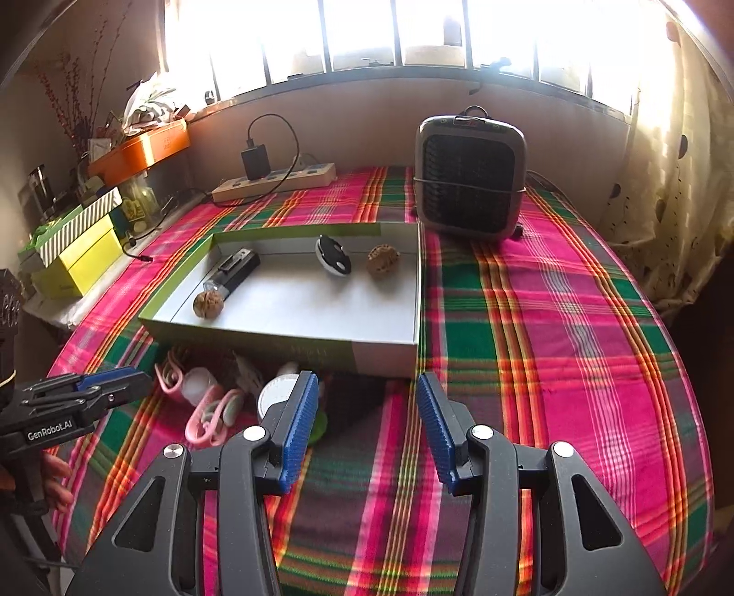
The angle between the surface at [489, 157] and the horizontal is 83°.
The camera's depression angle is 41°.
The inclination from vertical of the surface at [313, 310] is 89°.
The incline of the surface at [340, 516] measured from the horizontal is 0°.
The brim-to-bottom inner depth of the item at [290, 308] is 3.5 centimeters.
